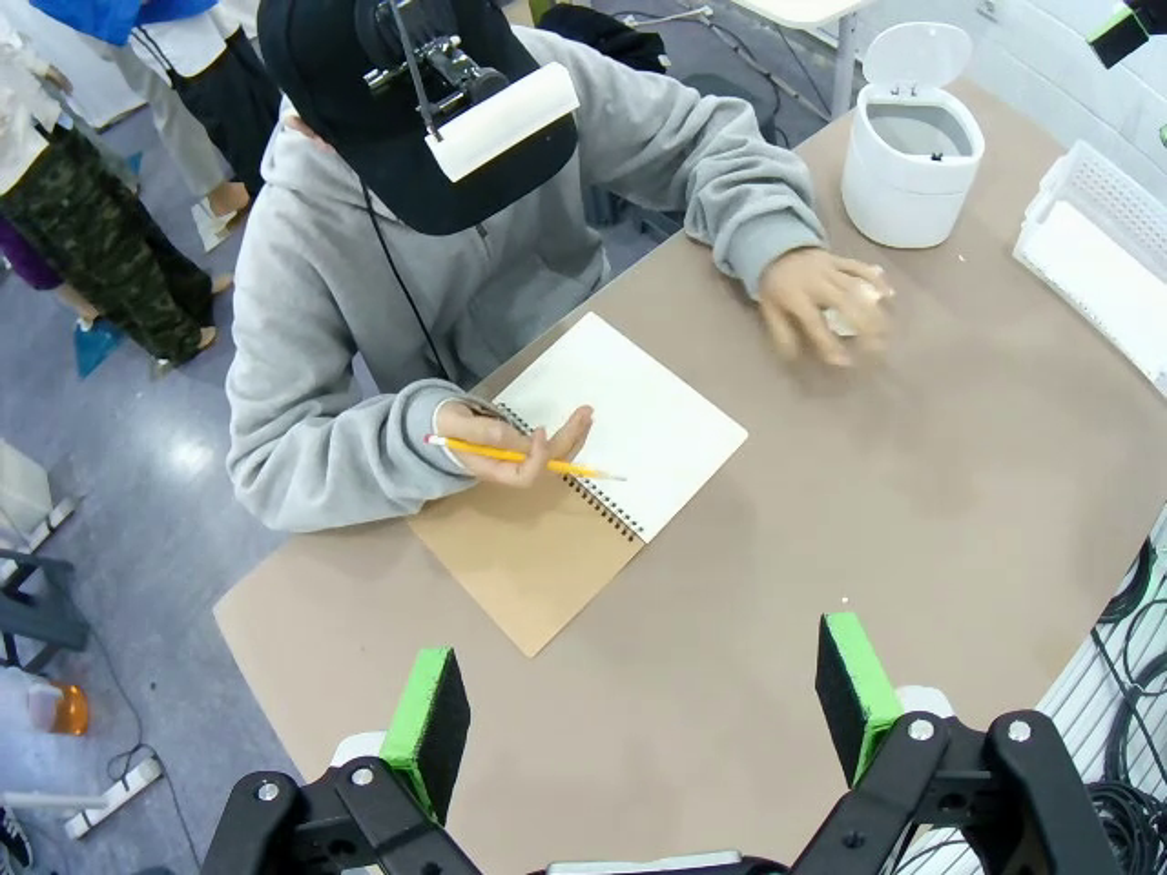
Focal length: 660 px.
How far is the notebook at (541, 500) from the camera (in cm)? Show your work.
Real size ≈ 27.9 cm
Endpoints: (460, 583), (670, 372)
Size in pixels = √((670 - 460)² + (583 - 372)²) = 298 px
Depth = focal length × real size / size in pixels = 660 × 27.9 / 298 = 61.8 cm
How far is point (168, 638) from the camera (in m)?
1.509
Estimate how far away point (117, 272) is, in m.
1.446
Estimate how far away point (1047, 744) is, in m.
0.077
